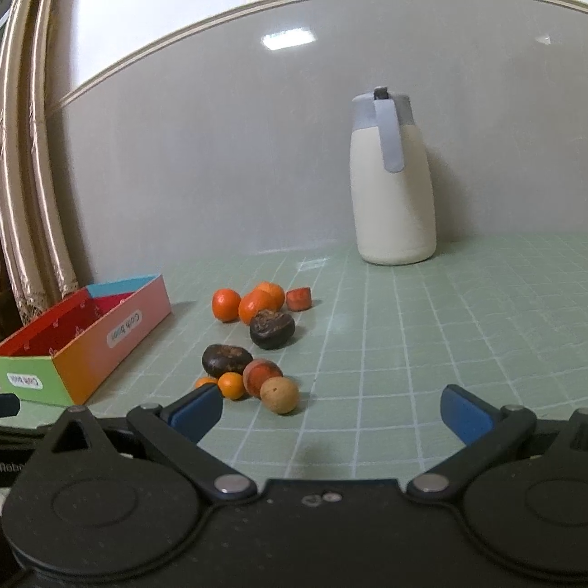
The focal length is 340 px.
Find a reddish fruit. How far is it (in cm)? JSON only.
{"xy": [261, 376], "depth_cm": 23.4}
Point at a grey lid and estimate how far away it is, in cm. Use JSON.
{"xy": [364, 114], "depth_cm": 43.0}
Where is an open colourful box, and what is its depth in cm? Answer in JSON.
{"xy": [129, 326], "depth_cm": 34.5}
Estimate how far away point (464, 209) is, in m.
0.57
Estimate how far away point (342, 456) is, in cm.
18.3
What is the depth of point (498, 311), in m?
0.32
